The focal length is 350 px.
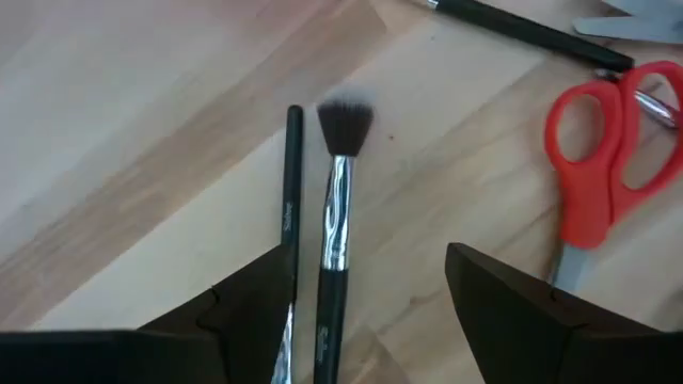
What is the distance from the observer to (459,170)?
14.5cm

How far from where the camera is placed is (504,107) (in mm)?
142

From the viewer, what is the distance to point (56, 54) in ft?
0.469

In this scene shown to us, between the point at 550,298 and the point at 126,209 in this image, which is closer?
the point at 550,298

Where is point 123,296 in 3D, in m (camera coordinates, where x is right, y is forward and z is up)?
(-0.098, 0.152, -0.045)

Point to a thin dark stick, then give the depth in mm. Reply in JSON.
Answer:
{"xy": [289, 182], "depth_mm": 143}

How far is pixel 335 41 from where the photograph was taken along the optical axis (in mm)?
141

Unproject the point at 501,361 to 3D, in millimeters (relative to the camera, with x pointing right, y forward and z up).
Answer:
(35, 77, -37)

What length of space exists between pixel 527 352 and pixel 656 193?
0.127m

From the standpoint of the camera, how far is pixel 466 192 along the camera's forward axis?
14.5 cm

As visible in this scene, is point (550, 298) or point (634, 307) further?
point (634, 307)

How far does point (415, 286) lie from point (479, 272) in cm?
6.8

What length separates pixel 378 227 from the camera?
0.147m

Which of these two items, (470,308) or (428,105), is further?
(428,105)

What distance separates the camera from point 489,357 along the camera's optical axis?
3.20 inches

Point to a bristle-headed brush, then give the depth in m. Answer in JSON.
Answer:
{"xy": [337, 203], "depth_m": 0.142}

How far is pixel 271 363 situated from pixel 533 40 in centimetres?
14.9

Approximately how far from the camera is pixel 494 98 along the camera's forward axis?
142 millimetres

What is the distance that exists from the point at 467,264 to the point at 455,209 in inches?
2.35
